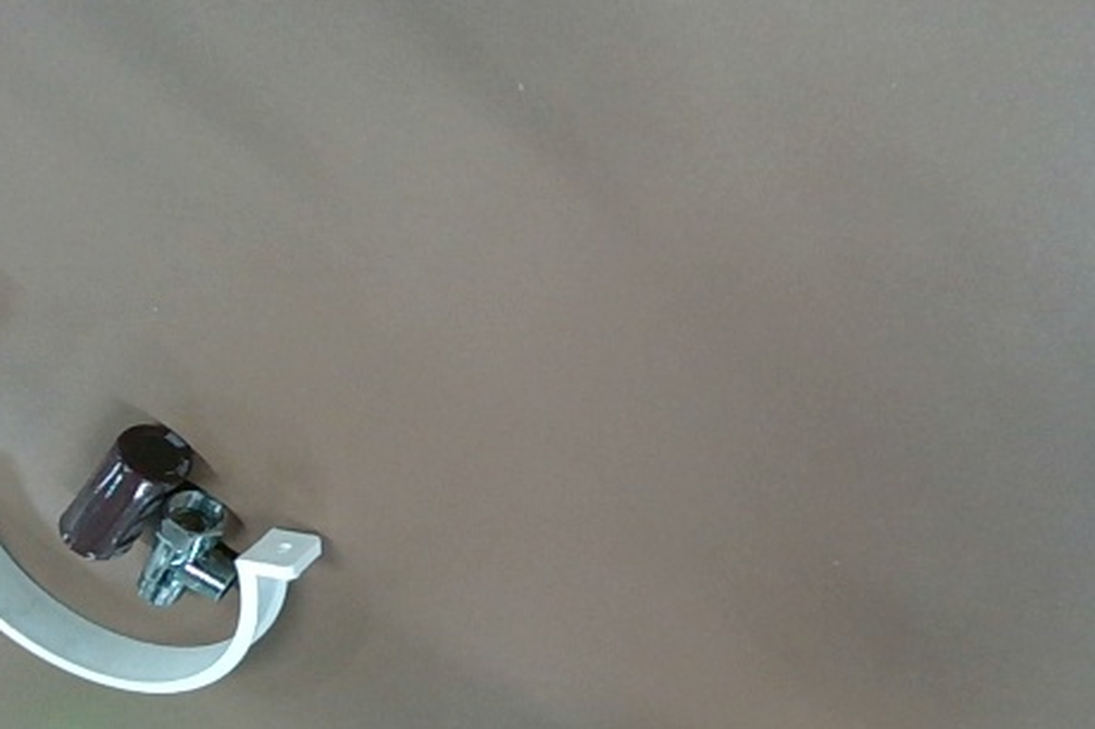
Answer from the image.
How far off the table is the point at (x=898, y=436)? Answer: It's 0.00 m up.
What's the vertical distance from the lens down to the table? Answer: The camera is at 0.30 m.
